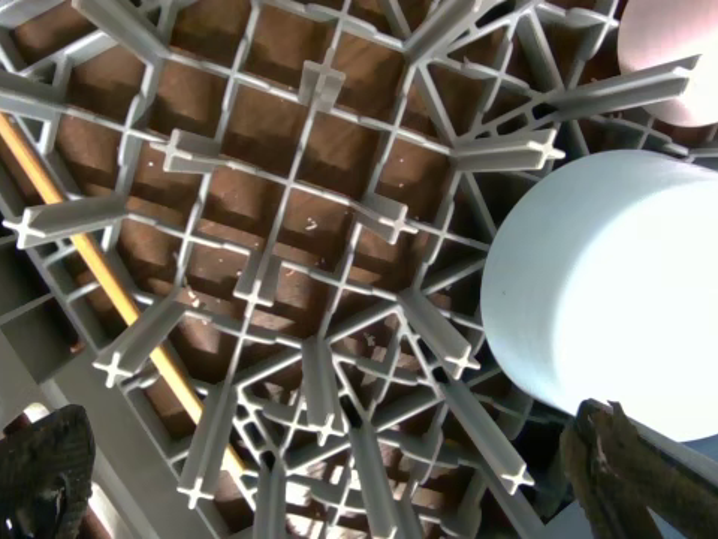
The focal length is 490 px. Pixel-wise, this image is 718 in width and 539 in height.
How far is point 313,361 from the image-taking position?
220mm

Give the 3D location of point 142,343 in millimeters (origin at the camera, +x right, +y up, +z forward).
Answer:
(-81, -28, 175)

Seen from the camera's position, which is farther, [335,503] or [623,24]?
[335,503]

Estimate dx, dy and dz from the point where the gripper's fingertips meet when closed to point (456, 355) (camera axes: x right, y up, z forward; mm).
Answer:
(41, 4, 78)

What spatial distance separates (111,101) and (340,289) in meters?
0.144

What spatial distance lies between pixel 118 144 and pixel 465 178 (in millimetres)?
170

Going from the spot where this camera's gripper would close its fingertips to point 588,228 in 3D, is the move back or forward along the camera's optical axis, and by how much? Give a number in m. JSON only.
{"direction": "forward", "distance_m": 0.079}

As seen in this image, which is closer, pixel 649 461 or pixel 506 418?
pixel 649 461

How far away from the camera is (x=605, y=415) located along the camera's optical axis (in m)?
0.087

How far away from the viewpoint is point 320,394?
189 mm

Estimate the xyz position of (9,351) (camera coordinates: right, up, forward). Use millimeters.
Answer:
(-138, -32, 180)

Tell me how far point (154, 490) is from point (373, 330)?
0.440ft

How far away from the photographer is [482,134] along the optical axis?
0.235 meters

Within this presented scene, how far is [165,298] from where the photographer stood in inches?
8.91

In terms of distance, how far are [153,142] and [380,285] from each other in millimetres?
131

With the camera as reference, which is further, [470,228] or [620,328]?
[470,228]

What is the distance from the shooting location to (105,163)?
0.231 m

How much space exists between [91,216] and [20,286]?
0.059 meters

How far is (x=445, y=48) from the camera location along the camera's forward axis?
22.4 cm

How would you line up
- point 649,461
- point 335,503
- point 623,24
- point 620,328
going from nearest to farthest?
point 649,461 < point 620,328 < point 623,24 < point 335,503

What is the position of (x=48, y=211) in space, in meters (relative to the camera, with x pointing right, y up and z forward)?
(-0.108, 0.020, 0.159)

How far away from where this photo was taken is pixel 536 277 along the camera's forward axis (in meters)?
0.183

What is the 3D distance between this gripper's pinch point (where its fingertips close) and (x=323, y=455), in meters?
0.170

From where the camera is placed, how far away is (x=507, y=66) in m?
0.241

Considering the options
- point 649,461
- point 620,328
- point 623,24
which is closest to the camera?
point 649,461

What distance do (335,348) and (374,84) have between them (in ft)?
0.440

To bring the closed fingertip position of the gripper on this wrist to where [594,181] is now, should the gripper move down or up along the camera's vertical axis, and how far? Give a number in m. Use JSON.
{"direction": "up", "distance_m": 0.067}
